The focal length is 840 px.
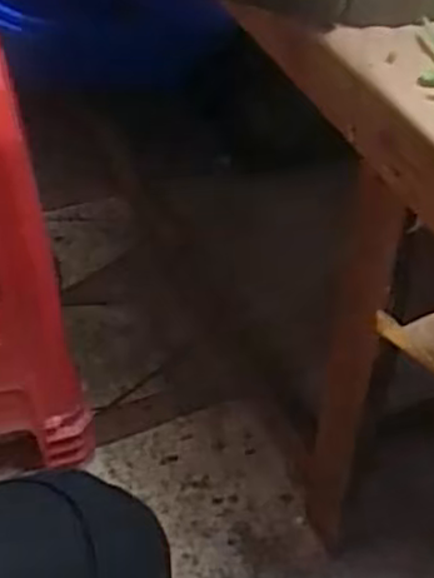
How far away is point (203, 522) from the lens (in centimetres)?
119.1

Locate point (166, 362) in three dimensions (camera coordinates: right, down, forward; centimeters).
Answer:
(-7.7, 11.4, 135.4)

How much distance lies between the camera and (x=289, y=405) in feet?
4.19

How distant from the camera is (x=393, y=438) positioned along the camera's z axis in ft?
4.00

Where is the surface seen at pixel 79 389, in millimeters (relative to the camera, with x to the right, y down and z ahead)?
(-178, 131, 1142)

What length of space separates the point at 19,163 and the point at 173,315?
0.55 m

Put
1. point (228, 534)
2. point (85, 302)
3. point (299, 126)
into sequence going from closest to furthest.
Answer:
point (228, 534) < point (85, 302) < point (299, 126)

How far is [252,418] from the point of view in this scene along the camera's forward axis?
4.201 ft

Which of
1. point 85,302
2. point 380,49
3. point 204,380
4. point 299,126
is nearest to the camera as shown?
point 380,49

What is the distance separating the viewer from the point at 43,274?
101.3 cm

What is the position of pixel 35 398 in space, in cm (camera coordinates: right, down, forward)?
(-23.0, 13.9, 112.3)

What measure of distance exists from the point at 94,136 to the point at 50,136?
88mm

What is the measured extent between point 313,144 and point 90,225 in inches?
17.68

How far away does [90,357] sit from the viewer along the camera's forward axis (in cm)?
138.0

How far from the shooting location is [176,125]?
5.520 ft

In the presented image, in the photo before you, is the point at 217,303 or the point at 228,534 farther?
the point at 217,303

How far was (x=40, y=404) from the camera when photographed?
3.713 ft

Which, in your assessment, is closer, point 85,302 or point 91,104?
point 85,302

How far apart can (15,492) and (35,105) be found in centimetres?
123.4

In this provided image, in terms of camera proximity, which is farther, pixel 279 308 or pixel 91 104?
pixel 91 104

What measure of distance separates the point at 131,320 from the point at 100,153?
0.47 meters

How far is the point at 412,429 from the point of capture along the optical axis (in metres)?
1.22

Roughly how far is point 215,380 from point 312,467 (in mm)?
206
